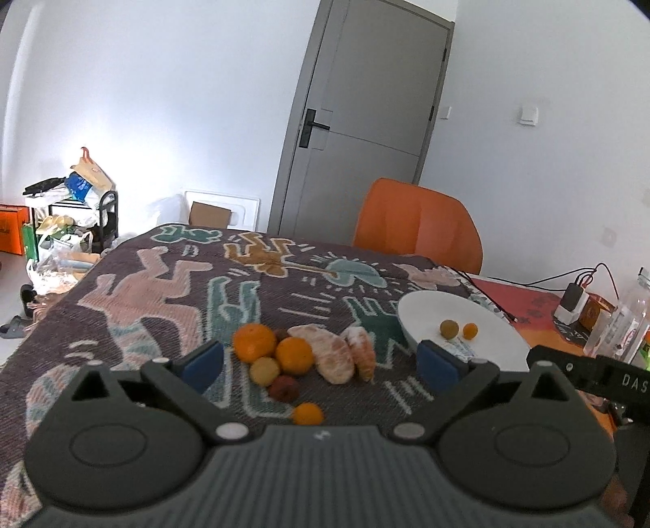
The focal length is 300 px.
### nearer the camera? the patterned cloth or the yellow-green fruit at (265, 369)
The yellow-green fruit.

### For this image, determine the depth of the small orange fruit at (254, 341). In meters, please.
0.27 m.

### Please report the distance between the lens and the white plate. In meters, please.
0.41 m.

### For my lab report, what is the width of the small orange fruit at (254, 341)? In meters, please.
0.04 m.

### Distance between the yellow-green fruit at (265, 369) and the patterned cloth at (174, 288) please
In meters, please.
0.19 m.

